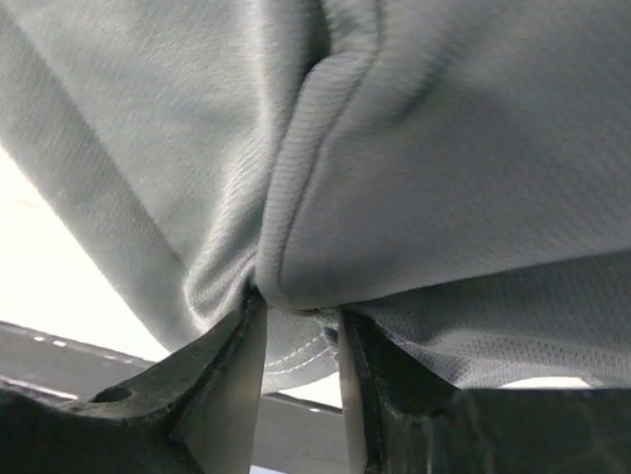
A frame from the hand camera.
Input: Which of point (44, 292) and point (566, 117) is at the greater distance from the camera?
Output: point (44, 292)
Input: What's the range from the camera to point (408, 253), in cm?
Output: 11.7
Input: Point (35, 299) further away than point (556, 295)?
Output: Yes
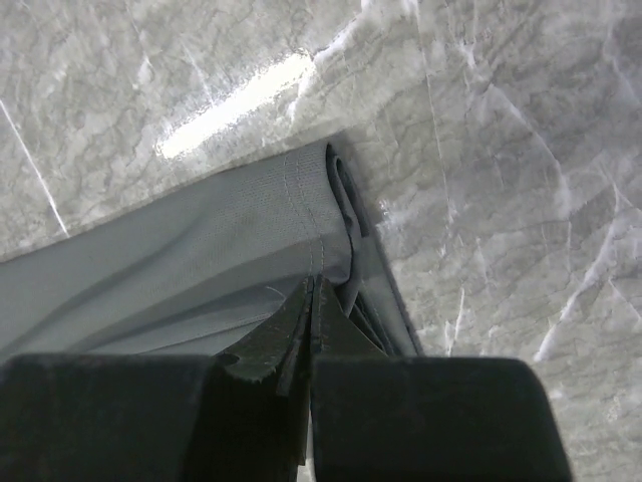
Input: Which of point (110, 324) and point (251, 161) is at the greater distance from the camera?
Output: point (110, 324)
Input: What's the range from the camera to point (46, 180), in cm?
Output: 22.6
Input: Point (51, 140) further away than point (609, 297)?
Output: Yes
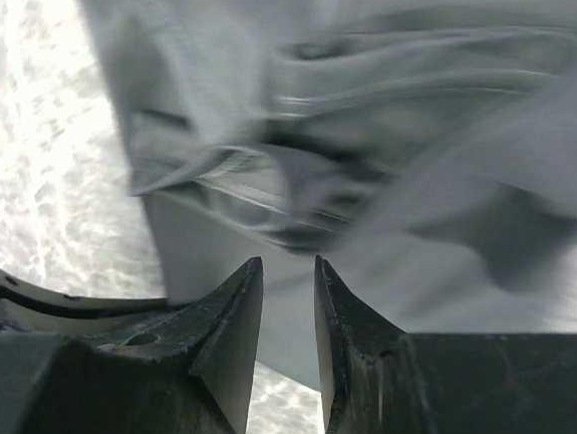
Input: What's the range from the camera to point (541, 42), in cm?
Output: 12.1
Input: Point (287, 345) further away than point (428, 239)?
Output: Yes
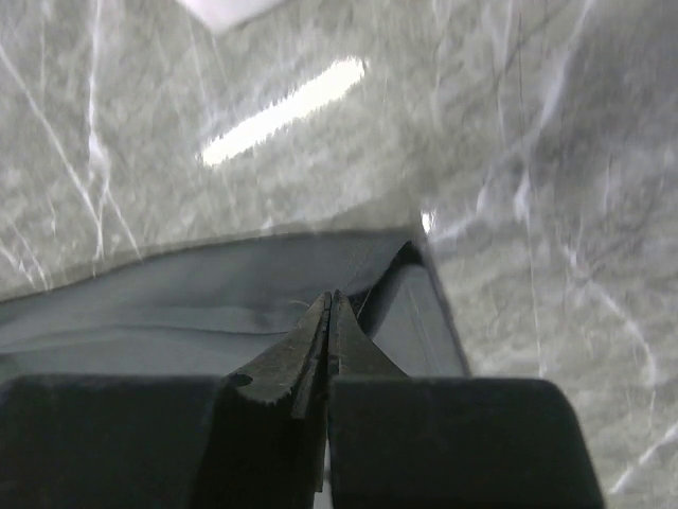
Input: What's the range from the camera to point (230, 60), in cm?
Output: 17.8
Input: Point (242, 185) further away than point (161, 261)?
Output: No
